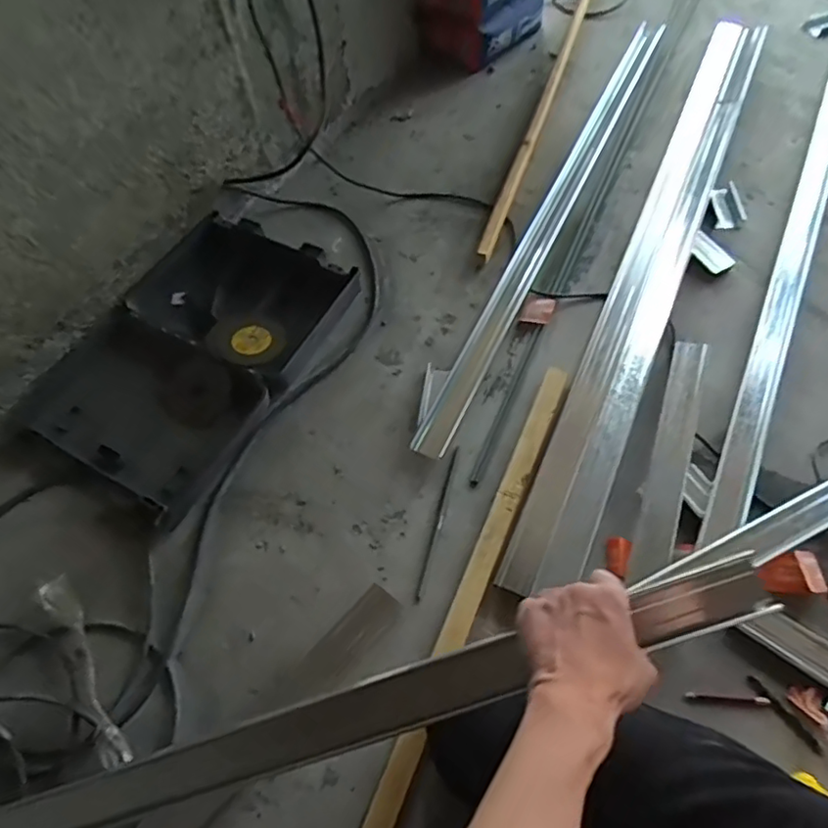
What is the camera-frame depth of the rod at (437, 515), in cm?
82.8
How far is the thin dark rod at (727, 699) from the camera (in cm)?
70.9
